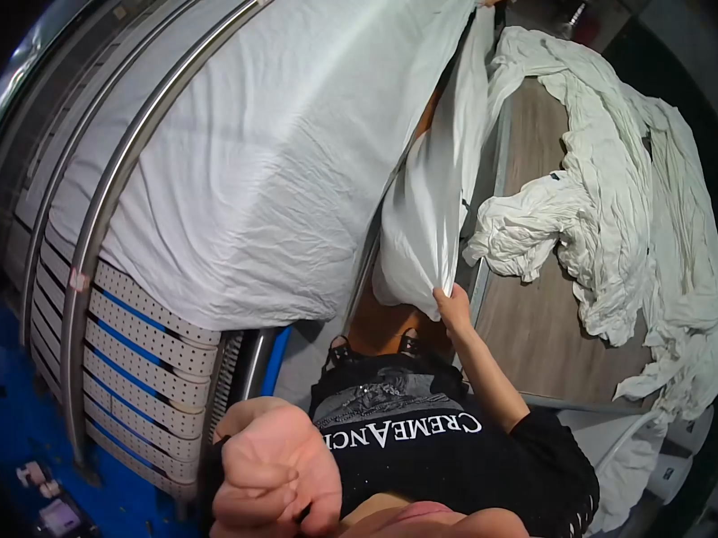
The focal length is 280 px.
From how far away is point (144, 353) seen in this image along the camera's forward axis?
0.388 metres

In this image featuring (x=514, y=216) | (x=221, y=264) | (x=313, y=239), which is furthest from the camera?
(x=514, y=216)

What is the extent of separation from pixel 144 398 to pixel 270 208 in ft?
1.524

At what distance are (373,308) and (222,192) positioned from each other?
1050 mm

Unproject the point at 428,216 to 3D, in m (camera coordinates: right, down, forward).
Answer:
(0.214, -0.164, 0.825)

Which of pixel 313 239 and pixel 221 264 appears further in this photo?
pixel 313 239

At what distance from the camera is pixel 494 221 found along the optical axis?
83.0 centimetres

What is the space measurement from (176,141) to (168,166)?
0.060 metres

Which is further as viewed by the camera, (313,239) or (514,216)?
(514,216)

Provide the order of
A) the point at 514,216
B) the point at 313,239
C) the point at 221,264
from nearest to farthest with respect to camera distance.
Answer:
the point at 221,264 → the point at 313,239 → the point at 514,216

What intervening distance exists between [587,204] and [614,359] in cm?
68.4

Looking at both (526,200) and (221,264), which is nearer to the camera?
(221,264)

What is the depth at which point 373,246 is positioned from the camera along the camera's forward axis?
139.0cm

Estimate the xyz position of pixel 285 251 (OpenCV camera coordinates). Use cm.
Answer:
(-15.7, -3.7, 57.8)

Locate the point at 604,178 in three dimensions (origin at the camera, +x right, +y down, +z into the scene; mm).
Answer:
(957, -371, 723)

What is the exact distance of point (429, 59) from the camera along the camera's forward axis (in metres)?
1.025

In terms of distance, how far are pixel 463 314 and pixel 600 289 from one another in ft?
2.389

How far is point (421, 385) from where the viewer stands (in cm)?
40.1

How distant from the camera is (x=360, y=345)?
1.328 metres

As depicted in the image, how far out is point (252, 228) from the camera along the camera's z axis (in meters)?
0.473

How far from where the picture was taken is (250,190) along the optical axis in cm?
45.7

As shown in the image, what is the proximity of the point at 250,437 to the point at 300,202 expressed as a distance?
518 millimetres

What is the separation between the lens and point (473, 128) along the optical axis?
3.001ft
